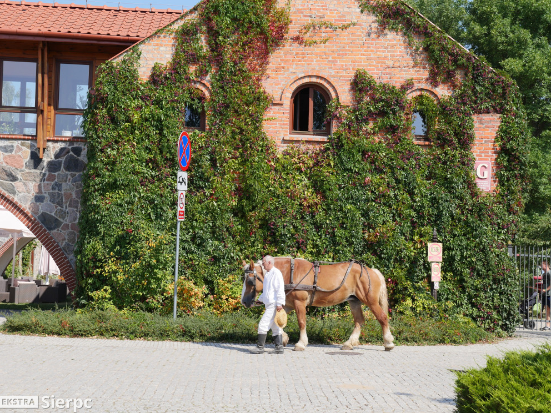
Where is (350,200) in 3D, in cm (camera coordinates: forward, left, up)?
(1403, -188, 15)

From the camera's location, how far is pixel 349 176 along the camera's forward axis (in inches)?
556

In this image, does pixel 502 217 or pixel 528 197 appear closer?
pixel 502 217

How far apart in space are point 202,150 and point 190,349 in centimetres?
556

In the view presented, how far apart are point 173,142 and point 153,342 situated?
17.3 ft

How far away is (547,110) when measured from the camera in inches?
958

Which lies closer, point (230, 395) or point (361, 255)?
point (230, 395)

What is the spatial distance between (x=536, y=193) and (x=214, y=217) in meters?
16.2

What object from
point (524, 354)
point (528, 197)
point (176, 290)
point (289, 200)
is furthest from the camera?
point (528, 197)

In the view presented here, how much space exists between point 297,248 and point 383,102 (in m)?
4.34

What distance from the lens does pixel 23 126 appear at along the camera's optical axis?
1515cm

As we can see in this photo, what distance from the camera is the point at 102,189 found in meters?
13.6

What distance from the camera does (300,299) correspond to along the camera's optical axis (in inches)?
422

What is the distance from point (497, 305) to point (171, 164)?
349 inches

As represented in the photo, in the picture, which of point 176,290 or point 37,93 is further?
point 37,93

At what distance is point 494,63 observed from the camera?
25.9 m

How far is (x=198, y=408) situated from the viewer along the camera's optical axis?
244 inches

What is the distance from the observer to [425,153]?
1438 centimetres

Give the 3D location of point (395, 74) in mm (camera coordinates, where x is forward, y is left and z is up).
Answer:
(14574, -3112, 3444)

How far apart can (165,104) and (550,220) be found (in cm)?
1586

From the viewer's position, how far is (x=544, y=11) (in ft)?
82.9

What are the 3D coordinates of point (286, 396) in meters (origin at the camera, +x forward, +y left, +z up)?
(6.85, -0.13, -2.31)

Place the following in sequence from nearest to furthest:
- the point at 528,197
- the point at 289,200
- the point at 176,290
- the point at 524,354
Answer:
the point at 524,354 → the point at 176,290 → the point at 289,200 → the point at 528,197
